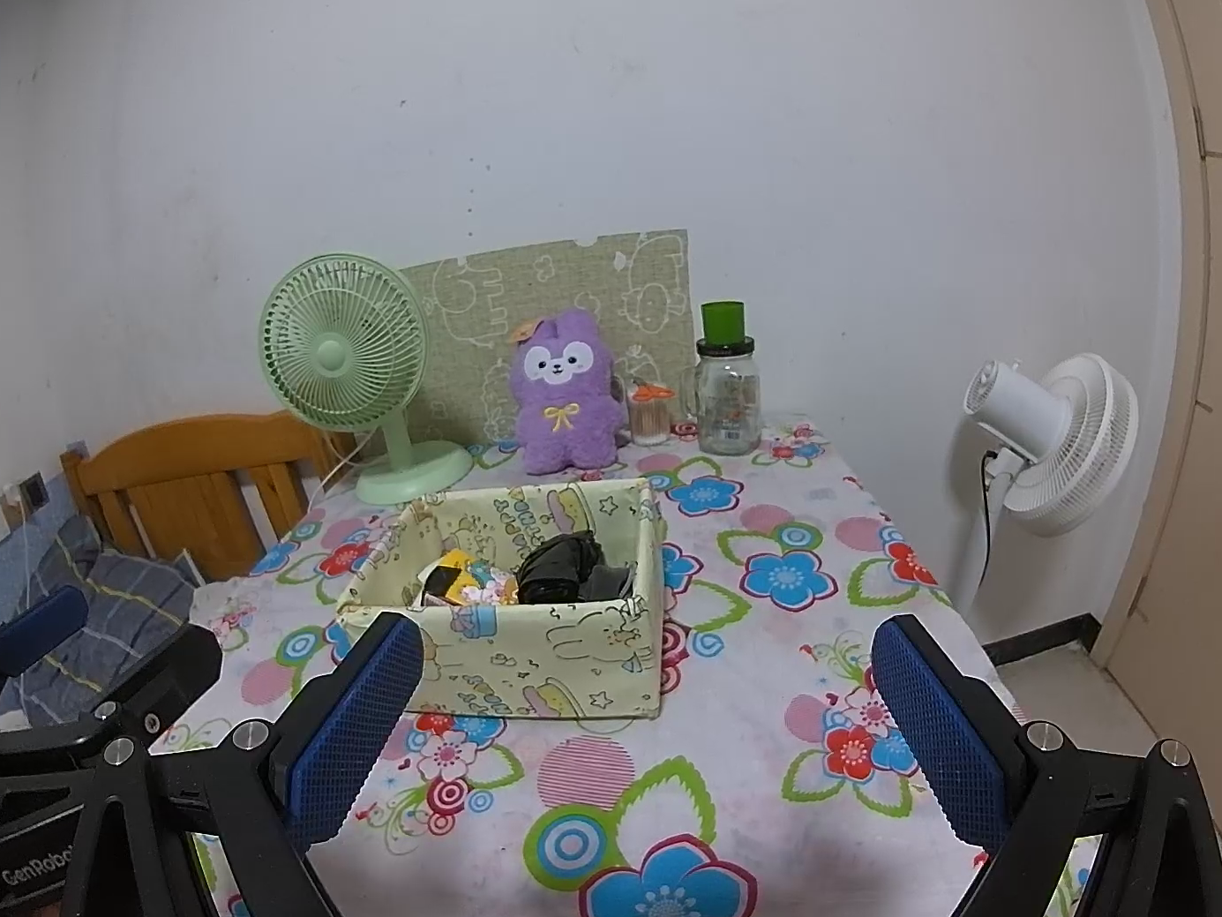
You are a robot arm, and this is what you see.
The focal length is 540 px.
The purple plush toy doesn't move, so does the pale yellow cartoon-print fabric box at pixel column 540, row 661 have to travel farther from the camera or closer to the camera to get to it? Answer: Farther
In the image, should the pale yellow cartoon-print fabric box at pixel column 540, row 661 move up or down to reach the green desk fan? Answer: Up
Quick check: is the purple plush toy too wide for fingers that open to 9 cm? Answer: Yes
Please say whether the purple plush toy appears left or right of the green desk fan in the photo. Answer: Right
So in this shot, is the green desk fan right or left of the pale yellow cartoon-print fabric box at pixel column 540, row 661? Answer: Left
